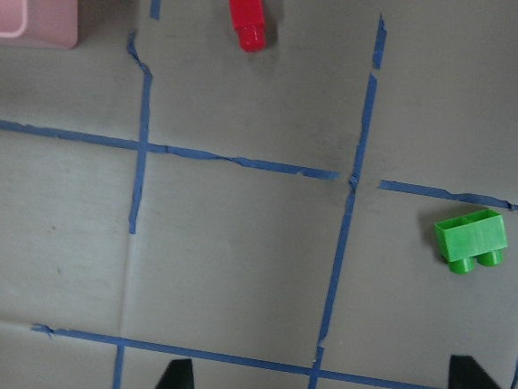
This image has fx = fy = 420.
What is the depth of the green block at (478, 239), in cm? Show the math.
Real size ~ 6.7 cm
Edge pixels: (440, 250), (504, 233)
Apparent size = sqrt((504 - 440)**2 + (250 - 233)**2) = 66 px
Distance from the camera = focal length * real size / apparent size = 420 * 6.7 / 66 = 42.6 cm
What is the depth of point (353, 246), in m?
0.478
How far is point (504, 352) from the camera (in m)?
0.496
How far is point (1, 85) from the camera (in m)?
0.454
